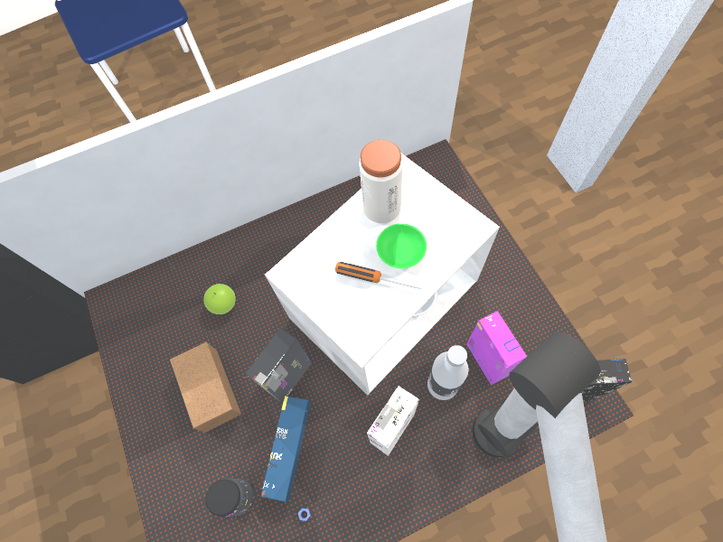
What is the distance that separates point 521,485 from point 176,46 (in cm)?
251.8

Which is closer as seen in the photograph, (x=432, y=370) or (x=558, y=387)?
(x=558, y=387)

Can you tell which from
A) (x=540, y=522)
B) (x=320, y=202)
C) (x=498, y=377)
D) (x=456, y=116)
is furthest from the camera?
(x=456, y=116)

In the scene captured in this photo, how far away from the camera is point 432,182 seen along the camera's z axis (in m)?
0.899

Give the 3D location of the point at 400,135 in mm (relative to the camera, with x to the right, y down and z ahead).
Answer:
(88, -303, 1133)

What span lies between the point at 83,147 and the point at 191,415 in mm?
493

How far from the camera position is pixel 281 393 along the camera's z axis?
3.103 feet

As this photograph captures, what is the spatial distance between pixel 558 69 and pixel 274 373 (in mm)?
2173

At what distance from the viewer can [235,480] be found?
866 mm

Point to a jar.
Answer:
(230, 497)

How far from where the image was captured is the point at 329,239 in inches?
33.96

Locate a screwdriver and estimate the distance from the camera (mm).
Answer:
(366, 274), 810 mm

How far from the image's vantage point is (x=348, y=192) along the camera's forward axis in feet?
3.860

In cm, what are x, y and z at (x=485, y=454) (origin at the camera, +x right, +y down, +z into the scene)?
(22.9, 33.9, 93.2)

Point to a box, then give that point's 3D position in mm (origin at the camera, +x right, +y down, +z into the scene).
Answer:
(392,420), at (49, 236, 795)

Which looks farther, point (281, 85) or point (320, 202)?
point (320, 202)

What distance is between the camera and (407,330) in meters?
1.030

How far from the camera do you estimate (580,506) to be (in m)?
0.543

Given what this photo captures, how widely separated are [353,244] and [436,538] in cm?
120.2

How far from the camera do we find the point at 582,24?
2.477m
